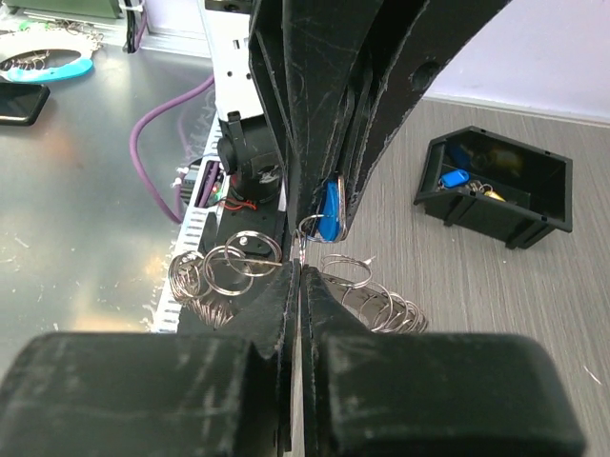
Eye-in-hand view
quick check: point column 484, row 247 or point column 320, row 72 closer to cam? Point column 320, row 72.
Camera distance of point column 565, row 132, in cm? 62 cm.
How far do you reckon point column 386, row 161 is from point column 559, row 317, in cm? 31 cm.
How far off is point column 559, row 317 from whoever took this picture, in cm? 46 cm.
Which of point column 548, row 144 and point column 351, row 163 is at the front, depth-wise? Point column 351, row 163.
